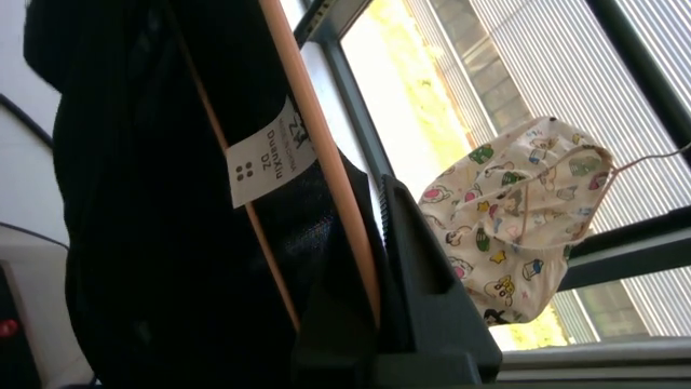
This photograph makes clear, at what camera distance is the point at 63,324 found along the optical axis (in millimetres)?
617

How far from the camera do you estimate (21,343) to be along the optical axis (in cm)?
57.0

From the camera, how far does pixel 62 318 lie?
0.619 meters

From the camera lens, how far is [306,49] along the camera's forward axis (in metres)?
1.212

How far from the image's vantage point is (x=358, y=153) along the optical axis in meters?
1.171
